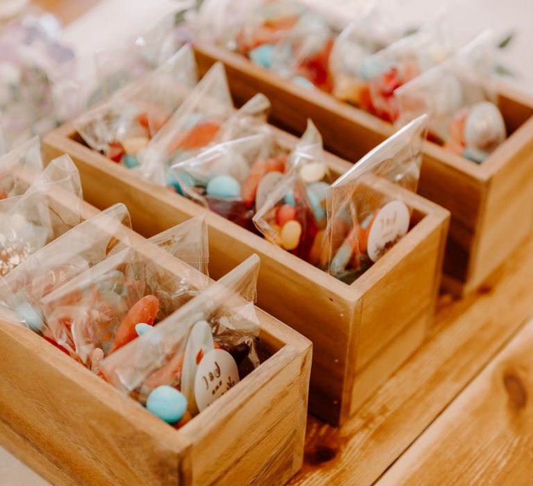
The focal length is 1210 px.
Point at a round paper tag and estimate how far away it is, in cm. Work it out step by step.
Location: (387, 228)
Opposite edges: (370, 258), (402, 203)
Size in pixels = sqrt((402 - 370)^2 + (258 - 203)^2) = 64 px
Real size ≈ 4.0 cm
Distance from the camera = focal length * real size / size in pixels = 1210 * 4.0 / 64 = 75.6 cm
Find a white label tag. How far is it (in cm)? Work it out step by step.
Location: (214, 377)
Opposite edges: (198, 409), (227, 351)
Size in pixels = sqrt((227 - 198)^2 + (409 - 351)^2) = 65 px
Real size ≈ 3.6 cm
Distance from the camera = focal length * real size / size in pixels = 1210 * 3.6 / 65 = 67.0 cm
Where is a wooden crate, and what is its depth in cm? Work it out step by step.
Location: (297, 282)
Opposite edges: (44, 146), (422, 338)
Size in pixels = sqrt((422 - 44)^2 + (338 - 146)^2) = 424 px
Real size ≈ 26.7 cm
Distance from the camera = focal length * real size / size in pixels = 1210 * 26.7 / 424 = 76.2 cm
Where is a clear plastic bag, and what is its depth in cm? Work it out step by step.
Location: (128, 291)
Opposite edges: (55, 340), (207, 240)
Size in pixels = sqrt((207 - 55)^2 + (340 - 240)^2) = 182 px
Real size ≈ 10.6 cm
Distance from the camera = focal length * real size / size in pixels = 1210 * 10.6 / 182 = 70.5 cm
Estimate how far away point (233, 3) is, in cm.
97.2
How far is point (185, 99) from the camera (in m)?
0.880
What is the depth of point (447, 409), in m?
0.788
